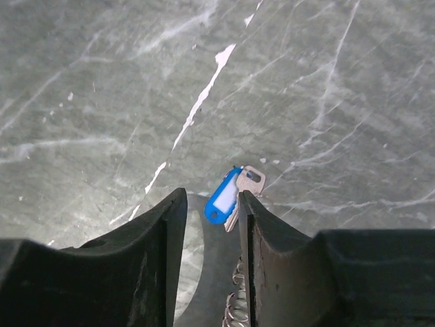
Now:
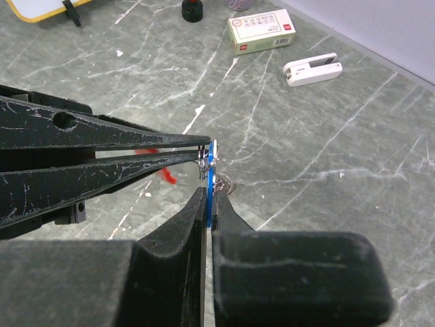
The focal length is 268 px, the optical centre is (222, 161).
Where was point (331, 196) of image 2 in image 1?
out of view
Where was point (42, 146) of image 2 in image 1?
moved
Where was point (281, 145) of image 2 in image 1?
[396, 126]
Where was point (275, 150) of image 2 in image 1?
[384, 138]
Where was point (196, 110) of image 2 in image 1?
[218, 57]
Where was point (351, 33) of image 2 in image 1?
out of view
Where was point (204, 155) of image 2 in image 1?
moved
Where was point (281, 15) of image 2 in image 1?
out of view
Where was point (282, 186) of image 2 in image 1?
[395, 213]
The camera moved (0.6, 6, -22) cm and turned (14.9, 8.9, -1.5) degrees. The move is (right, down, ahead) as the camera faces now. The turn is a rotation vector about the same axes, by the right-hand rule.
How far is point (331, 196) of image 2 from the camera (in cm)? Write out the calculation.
Match in image 1: out of view, so can't triangulate
Depth by eye ~ 43.3 cm
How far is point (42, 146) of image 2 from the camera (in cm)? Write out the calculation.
Match in image 1: it moved, so can't triangulate
Depth by eye ~ 10.9 cm
